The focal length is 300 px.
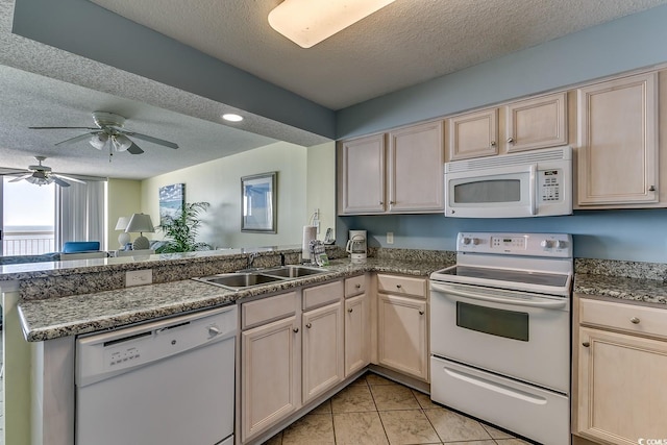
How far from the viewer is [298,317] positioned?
1.88 meters

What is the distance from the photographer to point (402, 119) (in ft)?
8.46

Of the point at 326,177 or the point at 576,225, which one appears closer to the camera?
the point at 576,225

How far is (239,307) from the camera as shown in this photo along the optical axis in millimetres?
1575

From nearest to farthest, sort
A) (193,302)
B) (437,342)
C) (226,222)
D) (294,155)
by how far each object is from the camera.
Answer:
(193,302), (437,342), (294,155), (226,222)

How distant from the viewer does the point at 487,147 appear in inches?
84.5

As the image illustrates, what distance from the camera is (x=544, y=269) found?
6.73ft

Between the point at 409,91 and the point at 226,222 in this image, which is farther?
the point at 226,222

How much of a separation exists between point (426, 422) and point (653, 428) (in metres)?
1.08

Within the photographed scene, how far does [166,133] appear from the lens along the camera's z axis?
3.81 meters

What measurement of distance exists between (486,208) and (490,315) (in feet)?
2.28

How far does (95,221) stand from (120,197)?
75cm

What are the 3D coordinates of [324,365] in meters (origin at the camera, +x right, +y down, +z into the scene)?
(-0.06, 0.96, 2.06)

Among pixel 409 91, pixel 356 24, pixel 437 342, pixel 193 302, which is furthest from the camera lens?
pixel 409 91

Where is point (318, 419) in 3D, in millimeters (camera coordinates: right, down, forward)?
(-97, 1260, 1950)

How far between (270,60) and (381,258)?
192 cm

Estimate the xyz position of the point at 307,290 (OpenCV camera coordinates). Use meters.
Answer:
(-0.16, 0.43, 1.95)

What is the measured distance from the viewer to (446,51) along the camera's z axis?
2.02 meters

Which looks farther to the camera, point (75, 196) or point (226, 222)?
point (75, 196)

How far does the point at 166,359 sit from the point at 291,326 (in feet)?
2.35

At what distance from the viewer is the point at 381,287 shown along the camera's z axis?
2.43m

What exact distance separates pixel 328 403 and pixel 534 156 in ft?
7.00

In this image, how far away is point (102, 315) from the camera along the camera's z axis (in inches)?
46.1
